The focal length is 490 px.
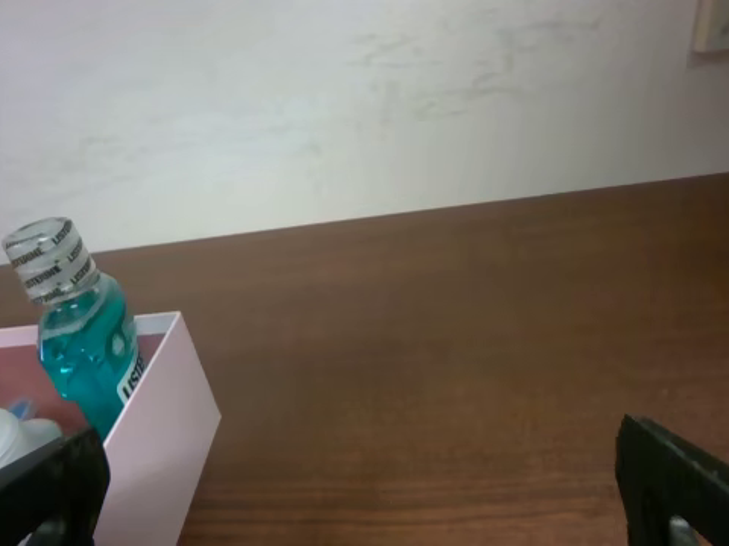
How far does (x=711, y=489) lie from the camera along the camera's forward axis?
6.9cm

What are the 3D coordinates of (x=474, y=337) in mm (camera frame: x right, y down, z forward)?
(86, 51, 391)

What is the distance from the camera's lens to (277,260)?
556 millimetres

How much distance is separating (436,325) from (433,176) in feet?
0.826

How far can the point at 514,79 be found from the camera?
1.790 feet

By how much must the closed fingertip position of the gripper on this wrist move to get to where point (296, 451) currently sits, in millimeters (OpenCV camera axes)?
(-39, 80, 219)

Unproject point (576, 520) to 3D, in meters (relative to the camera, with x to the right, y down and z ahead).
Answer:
(0.107, 0.125, 0.253)

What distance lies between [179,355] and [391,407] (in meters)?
0.143

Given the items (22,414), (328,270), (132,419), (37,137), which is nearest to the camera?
(132,419)

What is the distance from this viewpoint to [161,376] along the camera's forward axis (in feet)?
0.895

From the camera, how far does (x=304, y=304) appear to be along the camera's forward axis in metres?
0.467

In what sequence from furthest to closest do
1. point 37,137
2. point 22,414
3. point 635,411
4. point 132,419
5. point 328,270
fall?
point 37,137, point 328,270, point 22,414, point 635,411, point 132,419

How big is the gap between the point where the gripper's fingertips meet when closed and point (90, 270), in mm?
196

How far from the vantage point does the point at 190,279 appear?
543mm

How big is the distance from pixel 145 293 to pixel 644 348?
47.2 centimetres

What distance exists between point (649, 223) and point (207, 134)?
1.627 ft

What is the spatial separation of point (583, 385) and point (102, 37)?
22.77 inches

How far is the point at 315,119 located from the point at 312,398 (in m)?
0.344

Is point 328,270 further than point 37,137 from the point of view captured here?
No

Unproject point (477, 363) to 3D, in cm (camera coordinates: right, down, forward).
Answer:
(8.2, 6.6, 36.4)

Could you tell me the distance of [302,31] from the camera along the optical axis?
1.709 feet

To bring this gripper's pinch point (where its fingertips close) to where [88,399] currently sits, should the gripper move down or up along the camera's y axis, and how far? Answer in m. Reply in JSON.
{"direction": "down", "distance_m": 0.026}

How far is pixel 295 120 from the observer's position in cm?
56.9

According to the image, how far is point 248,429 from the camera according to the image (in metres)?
0.335

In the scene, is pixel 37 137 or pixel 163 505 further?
pixel 37 137

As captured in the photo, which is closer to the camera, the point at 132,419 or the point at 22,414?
the point at 132,419

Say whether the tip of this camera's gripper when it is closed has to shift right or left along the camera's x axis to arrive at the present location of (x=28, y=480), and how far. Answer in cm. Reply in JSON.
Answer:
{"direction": "left", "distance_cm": 4.4}
